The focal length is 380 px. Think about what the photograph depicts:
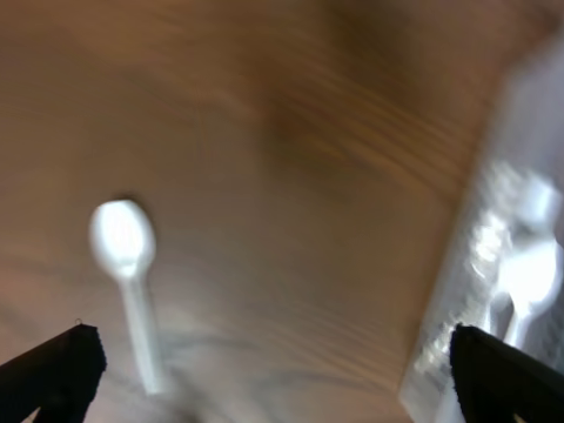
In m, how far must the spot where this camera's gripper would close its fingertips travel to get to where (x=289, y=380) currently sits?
0.273

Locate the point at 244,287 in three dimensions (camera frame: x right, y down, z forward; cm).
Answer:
(-3.3, 6.8, 34.1)

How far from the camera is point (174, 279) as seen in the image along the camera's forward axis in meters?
0.335

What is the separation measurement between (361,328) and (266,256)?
109 mm

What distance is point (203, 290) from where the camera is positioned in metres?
0.337

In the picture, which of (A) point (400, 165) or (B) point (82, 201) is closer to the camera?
(B) point (82, 201)

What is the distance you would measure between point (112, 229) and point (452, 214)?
310 millimetres

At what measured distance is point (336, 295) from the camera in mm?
348

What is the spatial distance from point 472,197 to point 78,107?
14.56 inches

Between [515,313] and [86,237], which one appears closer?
[86,237]

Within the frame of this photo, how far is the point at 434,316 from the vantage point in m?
0.355

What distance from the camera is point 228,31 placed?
1.140 ft

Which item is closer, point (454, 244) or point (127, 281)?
point (127, 281)

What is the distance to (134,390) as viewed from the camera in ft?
1.079

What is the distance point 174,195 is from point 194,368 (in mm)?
153

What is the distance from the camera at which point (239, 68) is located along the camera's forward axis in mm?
347

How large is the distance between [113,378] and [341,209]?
9.85 inches

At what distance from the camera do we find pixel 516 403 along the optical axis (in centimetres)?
7.1

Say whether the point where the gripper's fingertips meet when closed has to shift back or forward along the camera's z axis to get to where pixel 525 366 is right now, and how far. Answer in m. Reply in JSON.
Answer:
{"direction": "back", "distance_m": 0.025}

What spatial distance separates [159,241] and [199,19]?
0.204 meters

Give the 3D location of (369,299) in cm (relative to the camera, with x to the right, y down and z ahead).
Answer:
(8.0, 8.0, 35.0)

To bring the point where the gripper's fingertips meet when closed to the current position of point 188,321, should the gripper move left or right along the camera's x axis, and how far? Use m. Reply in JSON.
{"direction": "left", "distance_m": 0.080}

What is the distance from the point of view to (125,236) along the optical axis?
328 millimetres

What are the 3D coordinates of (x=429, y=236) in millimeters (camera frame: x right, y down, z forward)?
(137, 24, 358)

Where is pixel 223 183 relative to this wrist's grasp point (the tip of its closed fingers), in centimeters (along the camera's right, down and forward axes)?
(-4.9, -5.8, 24.7)
